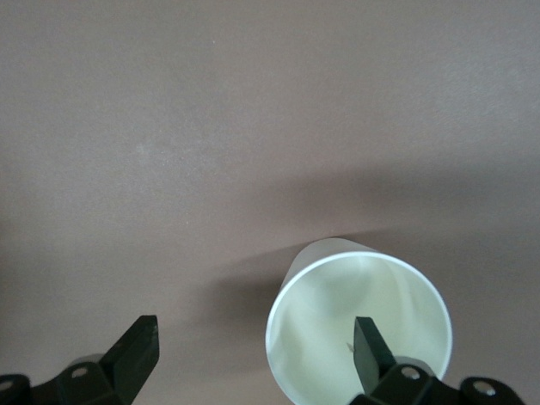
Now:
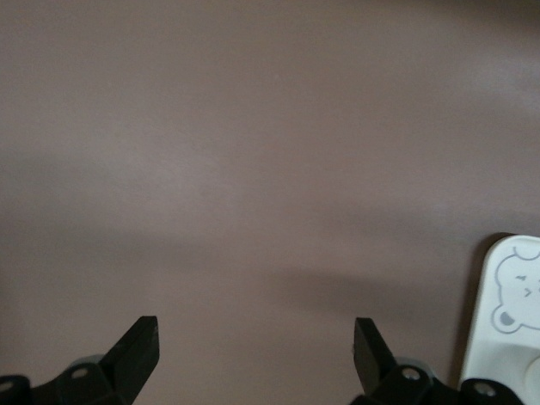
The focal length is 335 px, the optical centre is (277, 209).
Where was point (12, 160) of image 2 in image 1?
out of view
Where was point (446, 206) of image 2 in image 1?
out of view
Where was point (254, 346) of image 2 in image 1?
[410, 54]
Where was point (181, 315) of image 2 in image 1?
[272, 48]
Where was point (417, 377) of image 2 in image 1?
on the gripper
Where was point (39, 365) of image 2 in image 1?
[80, 223]
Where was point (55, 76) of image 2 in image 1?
out of view
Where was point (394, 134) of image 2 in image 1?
out of view
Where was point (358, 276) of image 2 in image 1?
out of view
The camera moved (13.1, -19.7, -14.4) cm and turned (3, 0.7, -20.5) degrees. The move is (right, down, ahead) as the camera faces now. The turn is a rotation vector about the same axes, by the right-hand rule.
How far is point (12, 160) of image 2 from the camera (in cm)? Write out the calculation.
Same point in image 1: out of view, so can't triangulate
Depth by eye ≈ 35.3 cm
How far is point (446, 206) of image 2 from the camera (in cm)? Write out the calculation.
Same point in image 1: out of view, so can't triangulate
Depth by eye ≈ 34.1 cm
